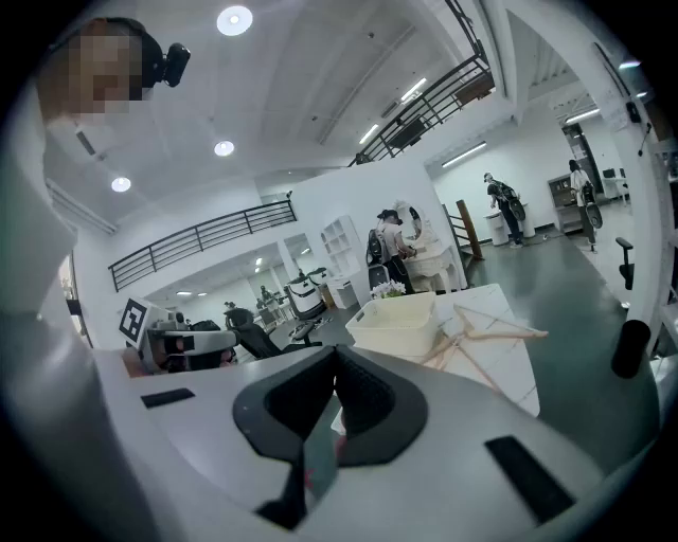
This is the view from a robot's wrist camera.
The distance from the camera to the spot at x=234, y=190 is 418.2 centimetres.
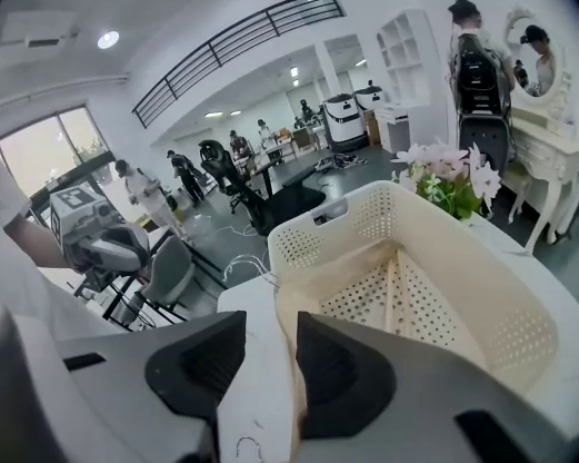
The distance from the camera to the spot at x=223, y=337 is 7.2 centimetres.
